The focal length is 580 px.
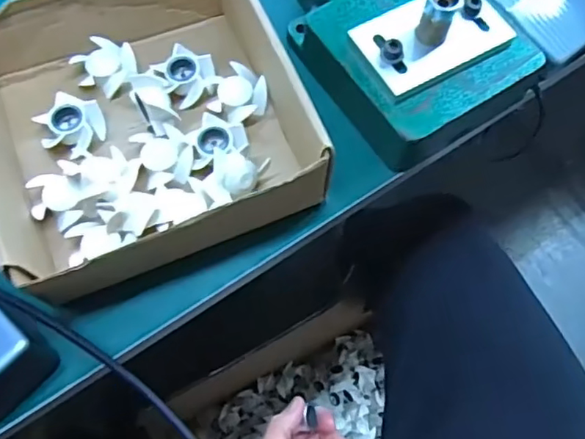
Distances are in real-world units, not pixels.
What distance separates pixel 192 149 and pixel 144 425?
1.645 feet

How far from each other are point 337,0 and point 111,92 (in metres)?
0.18

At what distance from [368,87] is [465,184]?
0.80 m

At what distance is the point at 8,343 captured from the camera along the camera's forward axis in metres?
0.31

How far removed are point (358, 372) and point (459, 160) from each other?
46.0cm

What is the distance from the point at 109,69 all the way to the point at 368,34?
18.7 cm

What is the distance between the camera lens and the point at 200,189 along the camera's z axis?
0.38 m

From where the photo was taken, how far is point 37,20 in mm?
402

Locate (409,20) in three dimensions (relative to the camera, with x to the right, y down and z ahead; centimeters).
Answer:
(7.9, -13.5, 39.4)

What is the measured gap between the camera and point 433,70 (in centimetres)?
38.6

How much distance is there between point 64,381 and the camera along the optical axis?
0.35 metres

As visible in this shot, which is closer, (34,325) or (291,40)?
(34,325)

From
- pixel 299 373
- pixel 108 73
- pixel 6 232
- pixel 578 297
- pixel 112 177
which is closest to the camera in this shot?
pixel 6 232

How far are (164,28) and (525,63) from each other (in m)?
0.27

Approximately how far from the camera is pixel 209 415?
928mm

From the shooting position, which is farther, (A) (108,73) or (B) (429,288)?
(B) (429,288)

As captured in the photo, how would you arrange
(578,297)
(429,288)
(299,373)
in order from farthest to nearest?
(578,297), (299,373), (429,288)

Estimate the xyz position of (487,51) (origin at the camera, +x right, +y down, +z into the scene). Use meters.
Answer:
(0.133, -0.114, 0.397)

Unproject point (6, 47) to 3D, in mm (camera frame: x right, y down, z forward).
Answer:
(-200, -120, 406)

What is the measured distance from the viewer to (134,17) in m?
0.43

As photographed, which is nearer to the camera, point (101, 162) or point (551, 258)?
point (101, 162)

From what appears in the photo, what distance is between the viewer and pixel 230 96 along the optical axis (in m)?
0.41

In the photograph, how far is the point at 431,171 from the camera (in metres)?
1.11
